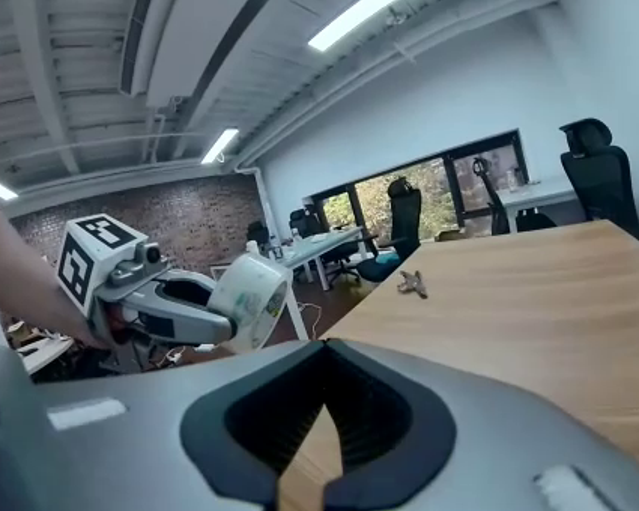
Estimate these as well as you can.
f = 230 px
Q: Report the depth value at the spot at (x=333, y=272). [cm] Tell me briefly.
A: The spot at (x=333, y=272) lies at roughly 311.1 cm from the camera.
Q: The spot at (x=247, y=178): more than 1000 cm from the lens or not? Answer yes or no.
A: No
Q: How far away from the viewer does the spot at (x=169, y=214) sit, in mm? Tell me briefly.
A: The spot at (x=169, y=214) is at a depth of 3670 mm.
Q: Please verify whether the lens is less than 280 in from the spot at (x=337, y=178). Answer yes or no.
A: Yes
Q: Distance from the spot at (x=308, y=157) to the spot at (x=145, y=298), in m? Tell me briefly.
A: Straight-line distance, the spot at (x=145, y=298) to the spot at (x=308, y=157): 3.929 m.
